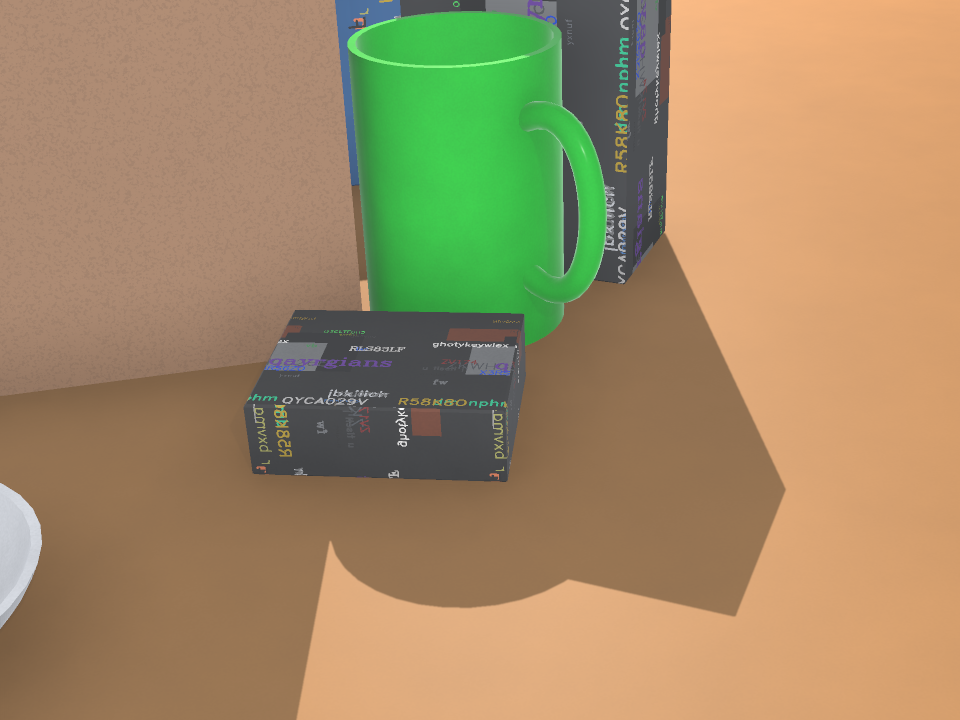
ok so the mug located at (471, 167) and the spot at (360, 244), which one is further away from the camera in this shot

the spot at (360, 244)

Can you measure the box located at (390, 396) to the spot at (360, 244)? A rough figure will do.

19 centimeters

From the camera, how far is the spot at (518, 199)? A rough figure will do.

50 centimeters

What's the range from the camera to the box located at (390, 396)? A rough figure will do.

44 centimeters

